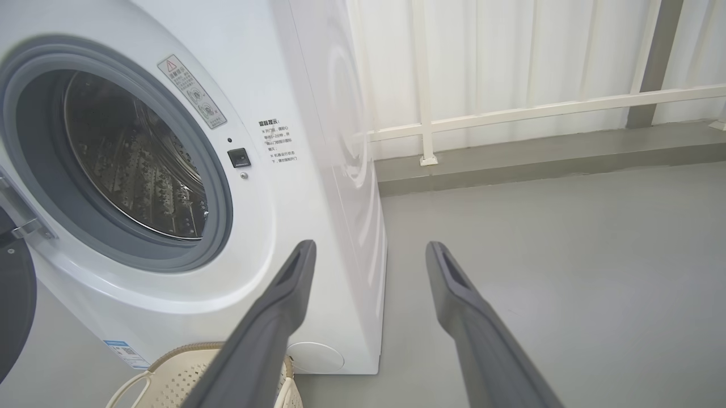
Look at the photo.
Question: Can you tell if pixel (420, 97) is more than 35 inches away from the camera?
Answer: yes

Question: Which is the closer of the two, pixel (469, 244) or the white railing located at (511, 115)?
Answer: pixel (469, 244)

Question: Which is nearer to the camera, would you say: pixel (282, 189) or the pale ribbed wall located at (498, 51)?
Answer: Pixel (282, 189) is closer.

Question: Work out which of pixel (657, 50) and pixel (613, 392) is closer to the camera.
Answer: Should be pixel (613, 392).

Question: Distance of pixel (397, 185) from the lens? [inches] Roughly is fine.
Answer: Depth: 46 inches.

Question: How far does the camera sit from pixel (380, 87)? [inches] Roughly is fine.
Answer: Somewhere near 45 inches.

